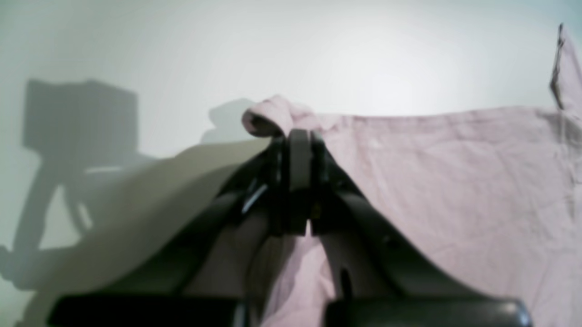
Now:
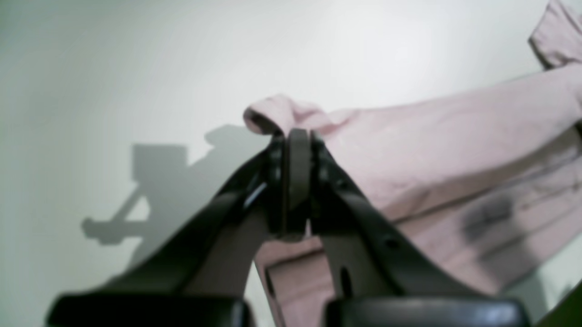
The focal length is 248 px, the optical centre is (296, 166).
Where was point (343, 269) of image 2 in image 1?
on the gripper
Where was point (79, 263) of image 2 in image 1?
out of view
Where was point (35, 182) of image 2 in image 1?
out of view
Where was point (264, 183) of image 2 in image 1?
on the gripper
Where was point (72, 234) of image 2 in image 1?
out of view
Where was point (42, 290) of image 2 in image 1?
out of view
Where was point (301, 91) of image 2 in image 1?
[388, 170]
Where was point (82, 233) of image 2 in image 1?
out of view
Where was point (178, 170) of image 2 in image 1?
hidden
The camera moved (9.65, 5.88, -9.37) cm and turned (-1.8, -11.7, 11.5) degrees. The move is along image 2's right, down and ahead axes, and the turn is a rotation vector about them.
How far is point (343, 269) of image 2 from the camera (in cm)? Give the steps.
Match in image 1: it moves with the camera, so can't triangulate
Estimated depth ~ 8.0 cm
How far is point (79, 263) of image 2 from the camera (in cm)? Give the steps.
Match in image 1: out of view, so can't triangulate
Estimated depth ~ 21.4 cm
